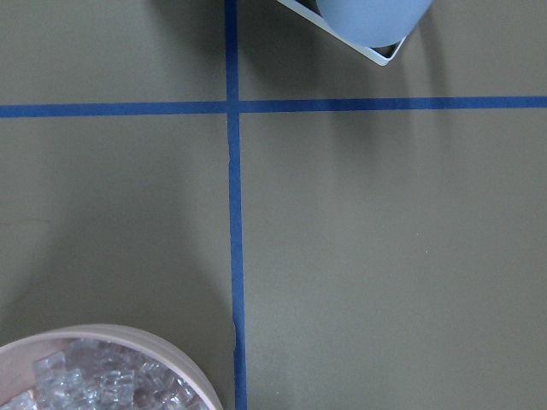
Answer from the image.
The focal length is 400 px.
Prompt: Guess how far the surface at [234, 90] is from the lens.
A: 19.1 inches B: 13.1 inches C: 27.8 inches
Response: B

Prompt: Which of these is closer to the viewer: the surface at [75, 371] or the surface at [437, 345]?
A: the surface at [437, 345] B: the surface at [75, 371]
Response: B

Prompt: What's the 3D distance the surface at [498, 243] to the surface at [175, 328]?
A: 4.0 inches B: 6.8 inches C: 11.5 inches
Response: C

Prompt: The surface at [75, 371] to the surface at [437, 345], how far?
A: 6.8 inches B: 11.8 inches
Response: B

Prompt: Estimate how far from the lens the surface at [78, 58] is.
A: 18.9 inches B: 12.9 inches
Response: B

